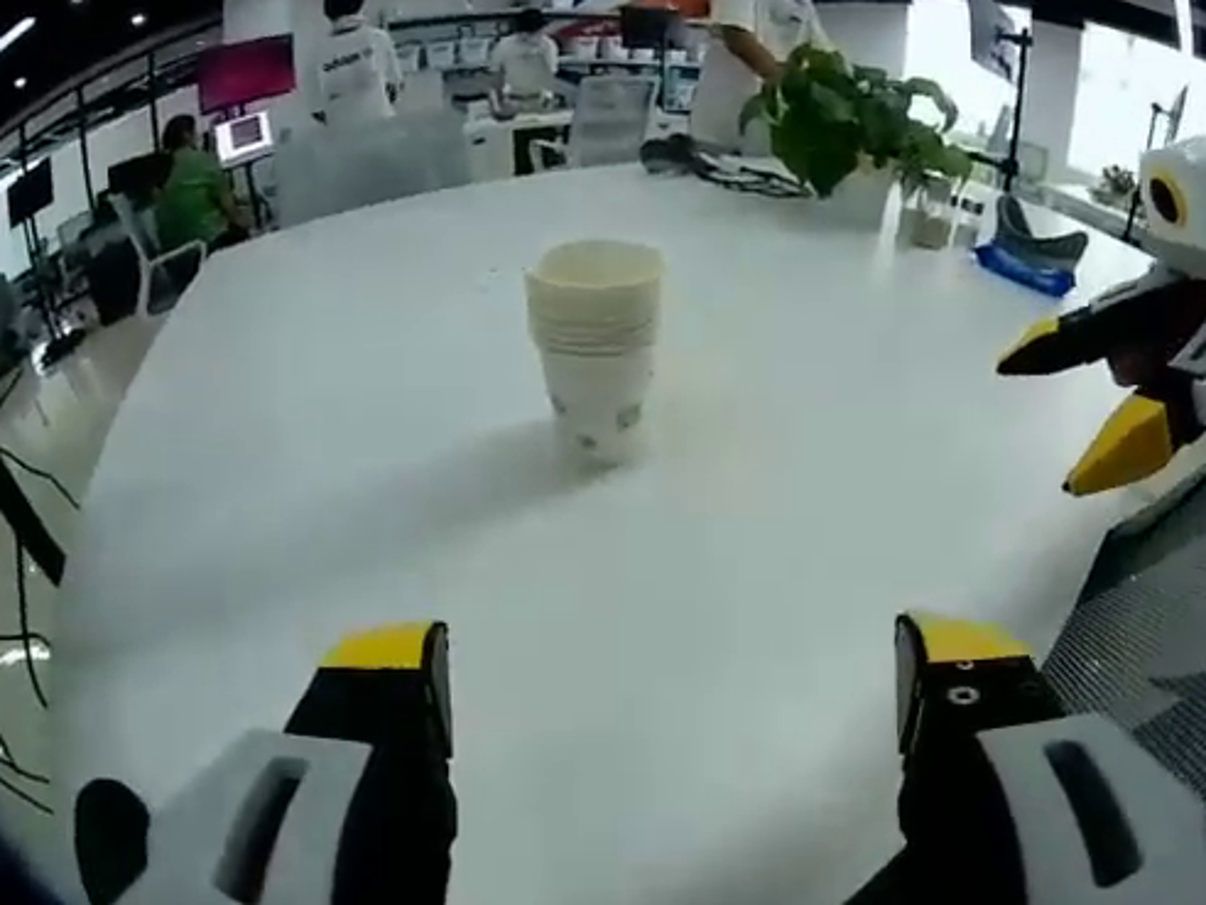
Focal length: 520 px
If you numbered the white paper cup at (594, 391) and the plant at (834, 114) from left to right, which would get number 1: the white paper cup or the plant? Answer: the white paper cup
If the plant rolls and bumps the white paper cup, does the white paper cup get pushed left or right as the camera sees it? Answer: left
Suppose a person claims the plant is closer to the lens than the white paper cup. Is that person wrong or right? Answer: wrong
